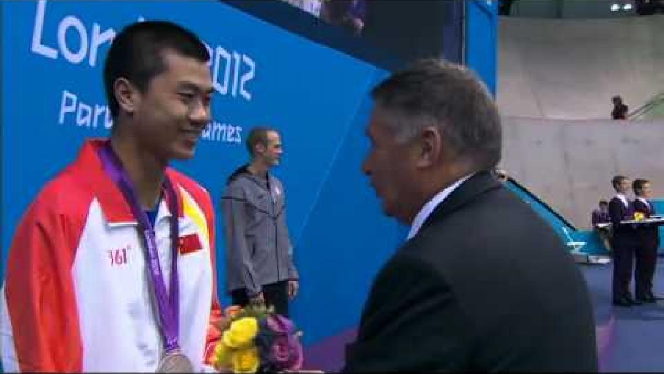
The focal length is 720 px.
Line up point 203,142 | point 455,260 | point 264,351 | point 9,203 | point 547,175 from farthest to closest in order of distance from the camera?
point 547,175, point 203,142, point 9,203, point 264,351, point 455,260

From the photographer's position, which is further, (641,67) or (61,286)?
(641,67)

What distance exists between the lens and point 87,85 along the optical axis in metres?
2.95

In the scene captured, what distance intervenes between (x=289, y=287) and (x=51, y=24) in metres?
1.83

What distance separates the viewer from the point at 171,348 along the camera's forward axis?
137 cm

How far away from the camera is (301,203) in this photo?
4.81 metres

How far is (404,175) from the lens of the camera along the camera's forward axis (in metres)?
1.15

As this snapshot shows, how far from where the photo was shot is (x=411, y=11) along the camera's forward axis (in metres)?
6.39

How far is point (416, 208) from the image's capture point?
1.17 metres

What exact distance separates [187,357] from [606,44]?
20.0 metres

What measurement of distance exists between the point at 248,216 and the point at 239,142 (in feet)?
2.21

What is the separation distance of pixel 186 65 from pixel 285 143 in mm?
3257

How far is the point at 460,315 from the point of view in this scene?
934 millimetres

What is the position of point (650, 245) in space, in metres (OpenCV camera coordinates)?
(3.51, 0.64, 7.97)

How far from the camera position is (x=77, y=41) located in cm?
288

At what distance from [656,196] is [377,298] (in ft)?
54.6

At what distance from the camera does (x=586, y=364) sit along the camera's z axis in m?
1.07

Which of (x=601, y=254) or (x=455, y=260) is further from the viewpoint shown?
(x=601, y=254)

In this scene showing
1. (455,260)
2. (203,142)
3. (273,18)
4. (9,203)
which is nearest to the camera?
(455,260)

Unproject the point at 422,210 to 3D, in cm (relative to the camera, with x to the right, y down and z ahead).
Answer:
(14, 4, 114)

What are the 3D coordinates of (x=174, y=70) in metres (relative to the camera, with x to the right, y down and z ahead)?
(-0.30, -0.22, 1.36)

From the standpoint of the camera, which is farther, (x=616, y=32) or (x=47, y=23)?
(x=616, y=32)

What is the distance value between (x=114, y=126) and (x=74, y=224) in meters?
0.25
